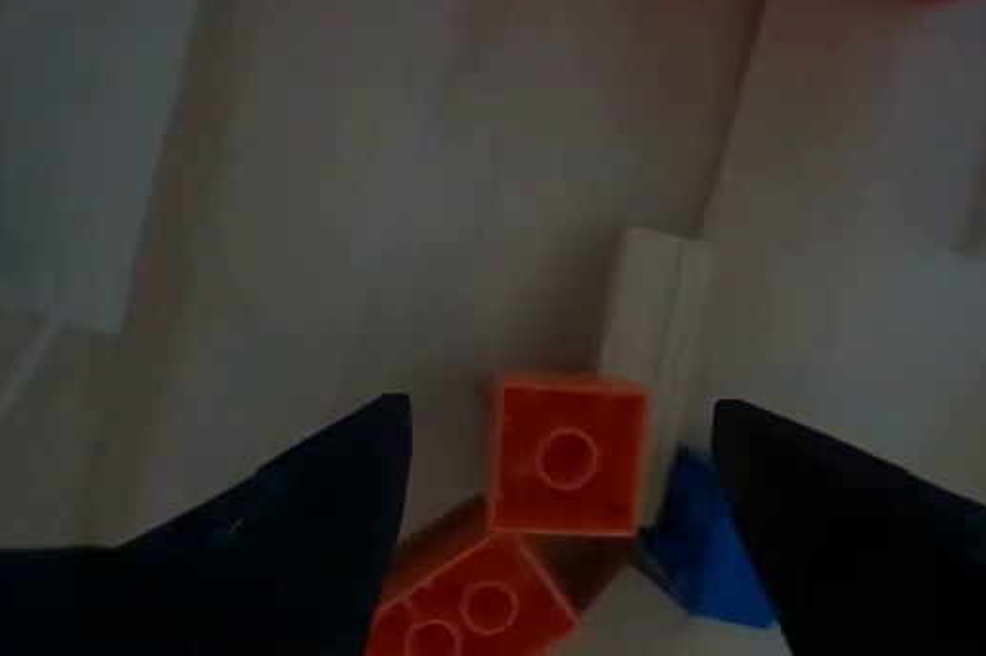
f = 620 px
Do you need to move left to be aligned with the tan wooden block at (x=662, y=330)? Return a boolean.

false

Along the direction of approach, how far does the tan wooden block at (x=662, y=330) lie ahead of the tips? I need it in cm. Number only.

4.5

State the gripper-frame displacement from the fingertips to the blue brick at (x=697, y=539). I need it in cm. Number only. Count left and up and forward as positive.

(-3.3, -4.3, 2.0)

Check the distance from my fingertips to the small orange brick at (x=566, y=457). I need it in cm. Number only.

2.4

